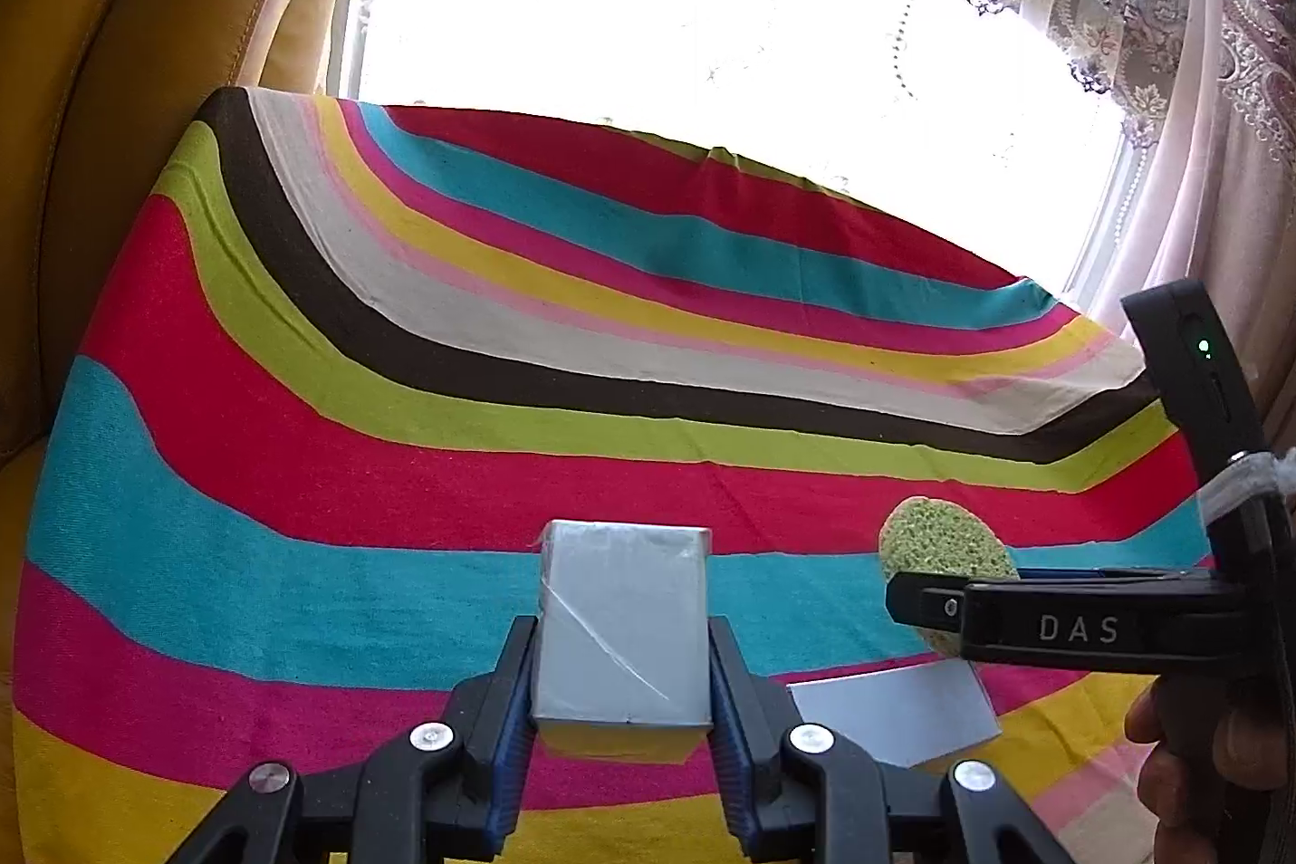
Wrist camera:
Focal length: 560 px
The estimated distance from the silvery grey box @ (619, 687) to the striped cloth @ (378, 343) is 10.2 inches.
The span of the silvery grey box @ (619, 687) from edge to edge is 1.2 inches.
Of the silvery grey box @ (619, 687) and the striped cloth @ (378, 343), the one with the larger depth is the striped cloth.
